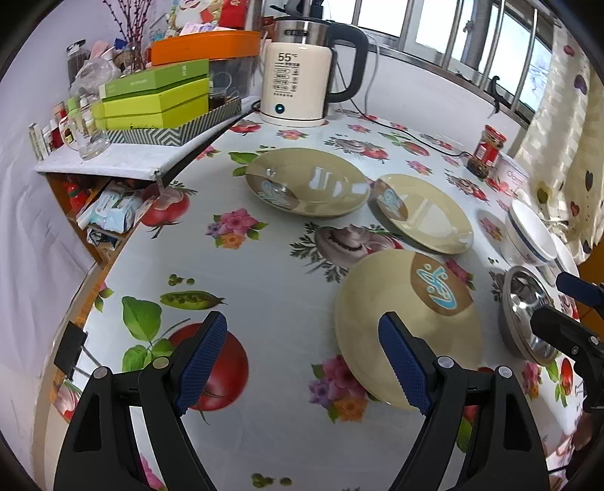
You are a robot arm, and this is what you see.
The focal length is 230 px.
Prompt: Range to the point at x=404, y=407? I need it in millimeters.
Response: 122

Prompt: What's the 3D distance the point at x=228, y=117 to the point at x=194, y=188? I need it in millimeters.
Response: 288

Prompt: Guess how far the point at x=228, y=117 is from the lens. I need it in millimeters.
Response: 437

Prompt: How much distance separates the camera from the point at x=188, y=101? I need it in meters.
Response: 0.338

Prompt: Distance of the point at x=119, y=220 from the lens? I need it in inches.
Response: 20.1

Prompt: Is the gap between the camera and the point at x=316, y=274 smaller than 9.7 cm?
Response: No

